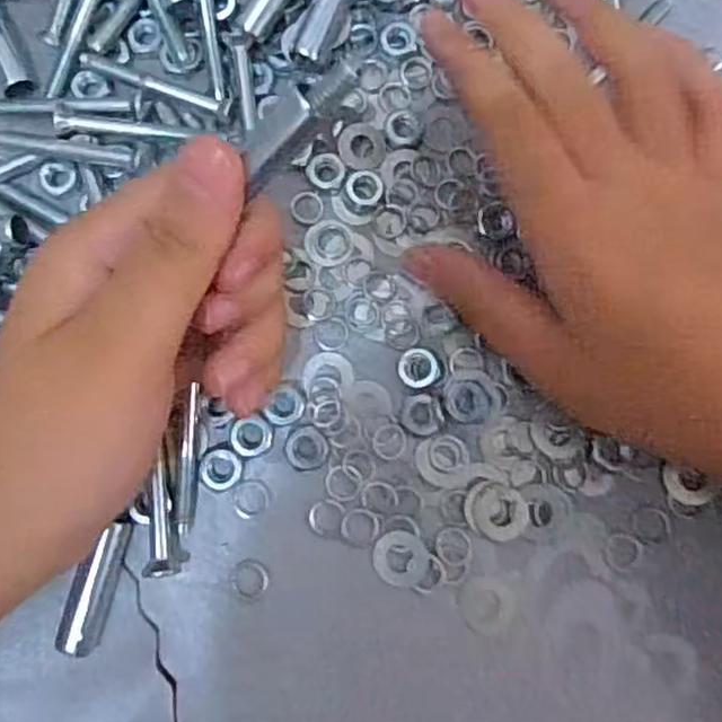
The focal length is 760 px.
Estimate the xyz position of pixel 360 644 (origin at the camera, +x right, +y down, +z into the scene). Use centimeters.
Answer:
(-0.2, 8.4, 24.4)

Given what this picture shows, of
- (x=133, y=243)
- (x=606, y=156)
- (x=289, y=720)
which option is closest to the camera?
(x=133, y=243)

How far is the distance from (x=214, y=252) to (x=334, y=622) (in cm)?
13.1

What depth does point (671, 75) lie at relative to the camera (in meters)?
0.220

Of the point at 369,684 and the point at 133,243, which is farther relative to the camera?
the point at 369,684

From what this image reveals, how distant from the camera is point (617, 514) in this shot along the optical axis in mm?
254

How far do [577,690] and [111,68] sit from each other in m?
0.247

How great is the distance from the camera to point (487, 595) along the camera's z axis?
0.248 metres

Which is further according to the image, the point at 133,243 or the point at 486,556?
the point at 486,556

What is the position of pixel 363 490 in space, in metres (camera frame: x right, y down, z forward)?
(0.000, 0.039, 0.246)

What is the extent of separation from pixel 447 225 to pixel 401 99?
0.156 ft

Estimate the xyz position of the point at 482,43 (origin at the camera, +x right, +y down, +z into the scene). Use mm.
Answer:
(34, -92, 216)

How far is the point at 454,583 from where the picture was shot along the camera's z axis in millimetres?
246

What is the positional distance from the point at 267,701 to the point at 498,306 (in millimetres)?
137

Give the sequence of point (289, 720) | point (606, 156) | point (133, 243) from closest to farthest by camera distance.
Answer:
point (133, 243)
point (606, 156)
point (289, 720)

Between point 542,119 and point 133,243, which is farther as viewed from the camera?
point 542,119

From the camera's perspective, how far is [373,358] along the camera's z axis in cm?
25.1

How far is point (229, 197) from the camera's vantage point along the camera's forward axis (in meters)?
0.165

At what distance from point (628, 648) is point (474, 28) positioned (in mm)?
190

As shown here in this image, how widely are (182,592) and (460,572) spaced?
85 millimetres

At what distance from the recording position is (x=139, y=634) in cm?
23.8

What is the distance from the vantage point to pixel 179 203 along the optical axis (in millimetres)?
164

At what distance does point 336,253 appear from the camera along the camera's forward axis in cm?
25.3
